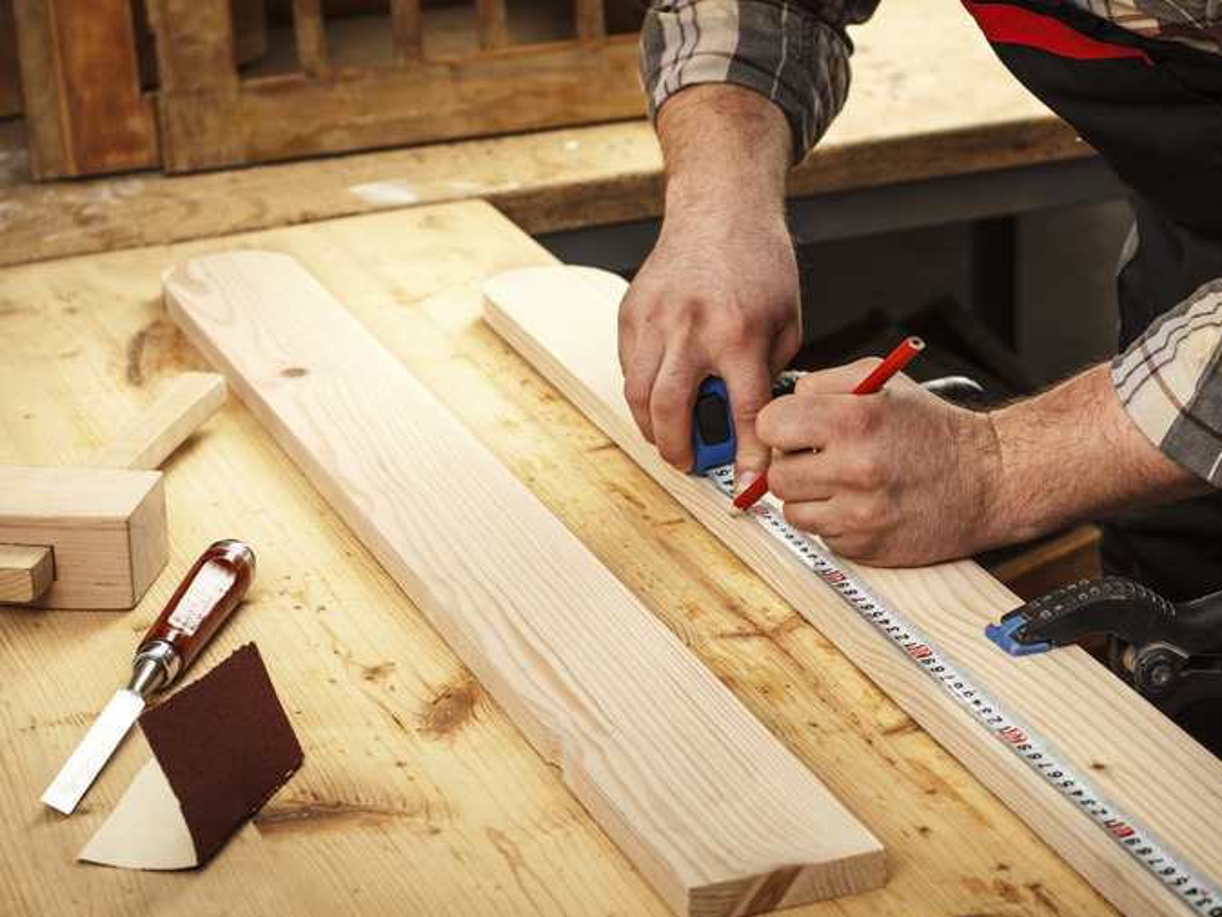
camera depth of point (581, 694):
1.140 metres
the wooden plank located at (1032, 689) z distance from camera:
1.150 metres
nearer of the wood chisel located at (158, 660) and point (365, 373):
the wood chisel located at (158, 660)
the red pencil located at (859, 389) depth beyond the folded sandpaper located at (202, 769):
0.221 metres
the tape measure located at (1019, 736)-to-point (796, 13) depth gap:
0.435 metres
point (1133, 489) distance from viewpoint:
1.226 metres
the wooden plank located at (1032, 689) → the folded sandpaper located at (202, 769) length:
0.421 metres
